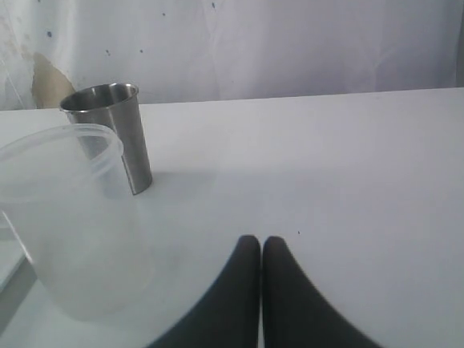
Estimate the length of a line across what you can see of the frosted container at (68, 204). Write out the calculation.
Actual span ≈ 15.0 cm
Edges: (49, 129), (95, 317)
Apparent span = sqrt((95 - 49)^2 + (317 - 129)^2) = 194 px
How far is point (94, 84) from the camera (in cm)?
80.1
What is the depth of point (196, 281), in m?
0.34
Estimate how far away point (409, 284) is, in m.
0.31
